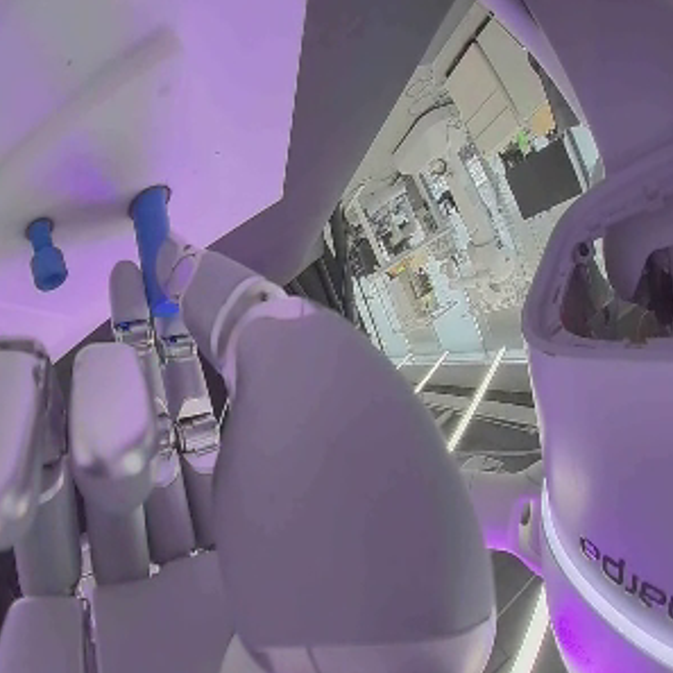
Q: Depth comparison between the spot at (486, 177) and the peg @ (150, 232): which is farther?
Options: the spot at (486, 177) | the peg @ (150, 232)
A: the spot at (486, 177)
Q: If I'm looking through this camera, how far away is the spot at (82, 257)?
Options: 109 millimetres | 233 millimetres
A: 109 millimetres
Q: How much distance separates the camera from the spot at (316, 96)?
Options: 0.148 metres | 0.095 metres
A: 0.148 metres
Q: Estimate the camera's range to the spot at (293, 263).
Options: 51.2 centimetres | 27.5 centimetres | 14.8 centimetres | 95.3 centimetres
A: 51.2 centimetres
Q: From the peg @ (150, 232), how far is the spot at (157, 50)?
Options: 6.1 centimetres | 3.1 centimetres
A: 6.1 centimetres
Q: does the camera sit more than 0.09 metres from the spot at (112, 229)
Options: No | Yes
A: Yes
